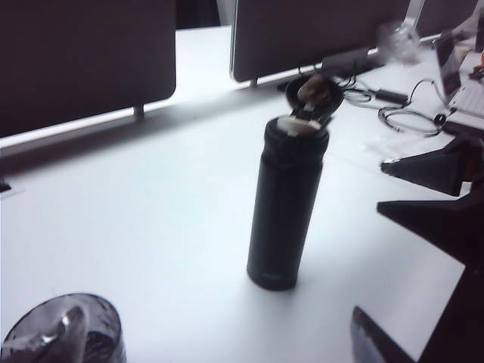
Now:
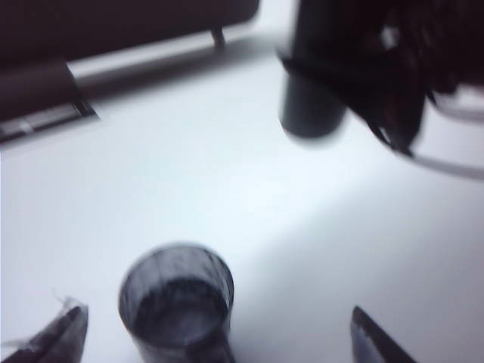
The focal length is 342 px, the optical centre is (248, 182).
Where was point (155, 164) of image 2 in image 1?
[68, 229]
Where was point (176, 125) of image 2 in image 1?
[93, 191]
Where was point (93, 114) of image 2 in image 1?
[9, 188]
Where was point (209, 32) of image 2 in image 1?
[131, 107]
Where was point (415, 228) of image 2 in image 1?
[317, 261]
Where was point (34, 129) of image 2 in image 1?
out of view
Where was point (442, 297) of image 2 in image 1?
[340, 321]
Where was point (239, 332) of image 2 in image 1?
out of view
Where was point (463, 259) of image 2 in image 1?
[359, 284]
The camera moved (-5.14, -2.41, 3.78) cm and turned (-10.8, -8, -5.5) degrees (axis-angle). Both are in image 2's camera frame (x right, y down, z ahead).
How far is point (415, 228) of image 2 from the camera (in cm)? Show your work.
Match in image 1: (317, 261)
Lens distortion: small
Without the rotation = (317, 261) rotated by (10.8, 8, 5.5) degrees = (361, 205)
Shift in x = 361 - 415 = -54 px
Pixels from centre = 361 - 248 = 113 px
Depth = (focal length × move right - pixels from centre × move ahead) / shift = (342 × (-5.14) - 113 × 3.78) / (-54) = (-1757.88 - 427.14) / (-54) = -2185.02 / (-54) = 40.5 cm
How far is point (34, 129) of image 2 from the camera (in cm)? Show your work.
Match in image 1: out of view, so can't triangulate
Estimated depth ≈ 49.2 cm
